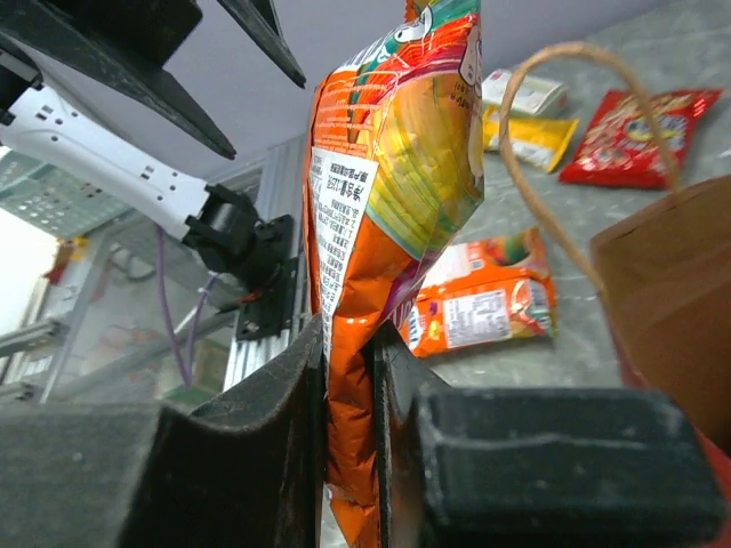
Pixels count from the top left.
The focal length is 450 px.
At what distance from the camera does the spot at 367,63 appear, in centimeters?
Maybe 11.8 cm.
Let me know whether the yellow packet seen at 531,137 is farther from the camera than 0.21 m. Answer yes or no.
yes
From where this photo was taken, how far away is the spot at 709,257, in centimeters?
22.3 cm from the camera.
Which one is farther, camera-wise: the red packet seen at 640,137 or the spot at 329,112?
The red packet seen at 640,137 is further away.
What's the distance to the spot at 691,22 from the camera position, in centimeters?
About 55.3 cm.
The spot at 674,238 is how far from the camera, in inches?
It's about 8.3 in away.
